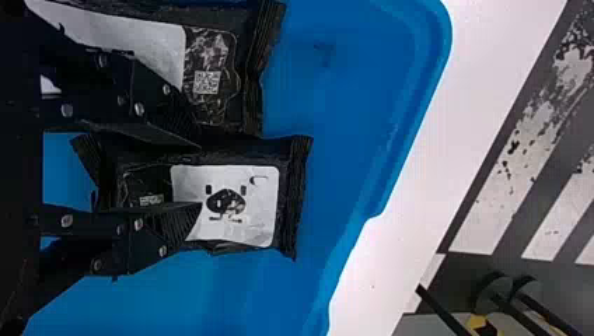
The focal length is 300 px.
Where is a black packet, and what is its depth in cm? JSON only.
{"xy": [244, 171], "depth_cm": 19.0}
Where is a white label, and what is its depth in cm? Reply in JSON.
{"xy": [234, 189], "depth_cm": 19.1}
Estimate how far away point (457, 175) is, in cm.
31.1
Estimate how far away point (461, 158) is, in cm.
30.4
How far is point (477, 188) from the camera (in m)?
1.546
